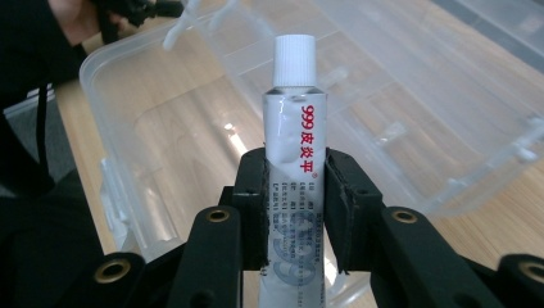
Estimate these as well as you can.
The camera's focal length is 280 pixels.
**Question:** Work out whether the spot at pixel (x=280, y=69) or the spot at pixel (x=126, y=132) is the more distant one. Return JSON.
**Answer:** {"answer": "spot at pixel (x=126, y=132)"}

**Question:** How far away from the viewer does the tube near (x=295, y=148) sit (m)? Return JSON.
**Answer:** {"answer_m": 0.089}

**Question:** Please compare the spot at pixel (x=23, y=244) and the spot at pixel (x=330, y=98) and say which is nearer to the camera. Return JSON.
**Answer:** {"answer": "spot at pixel (x=23, y=244)"}

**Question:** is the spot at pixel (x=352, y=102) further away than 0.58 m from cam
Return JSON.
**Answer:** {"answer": false}

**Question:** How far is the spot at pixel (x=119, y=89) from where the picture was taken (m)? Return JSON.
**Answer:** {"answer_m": 0.389}

